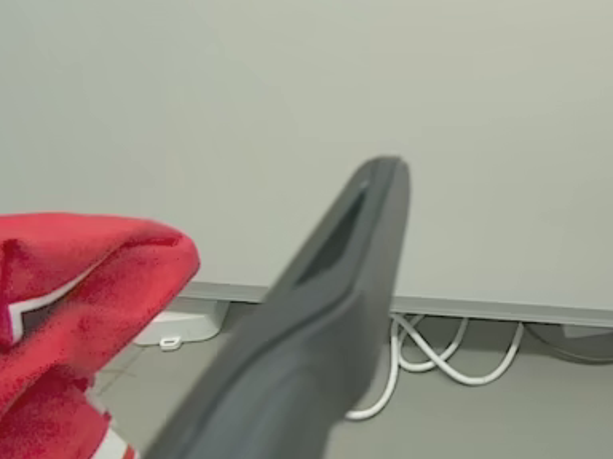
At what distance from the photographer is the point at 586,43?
0.599m

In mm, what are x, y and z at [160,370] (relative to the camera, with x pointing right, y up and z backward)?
(-143, -144, -923)

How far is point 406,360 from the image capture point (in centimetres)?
84.5

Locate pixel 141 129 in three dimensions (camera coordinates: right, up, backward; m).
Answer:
(-0.150, 0.097, -0.821)

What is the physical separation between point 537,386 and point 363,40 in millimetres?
381

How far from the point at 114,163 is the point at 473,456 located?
448 mm

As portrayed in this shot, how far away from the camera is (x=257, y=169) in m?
0.795

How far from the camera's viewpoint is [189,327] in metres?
0.945

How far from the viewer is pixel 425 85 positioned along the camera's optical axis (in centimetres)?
67.8

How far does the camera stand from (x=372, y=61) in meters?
0.686

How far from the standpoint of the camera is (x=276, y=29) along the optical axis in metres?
0.705

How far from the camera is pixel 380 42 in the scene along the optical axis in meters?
0.673

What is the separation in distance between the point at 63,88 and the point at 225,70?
17.0 centimetres

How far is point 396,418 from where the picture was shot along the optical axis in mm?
787

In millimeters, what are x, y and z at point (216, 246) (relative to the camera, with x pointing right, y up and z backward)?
(-85, -15, -865)

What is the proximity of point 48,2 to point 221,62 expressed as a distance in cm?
16.2

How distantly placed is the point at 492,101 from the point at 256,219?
0.278m

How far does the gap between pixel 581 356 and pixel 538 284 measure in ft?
0.365
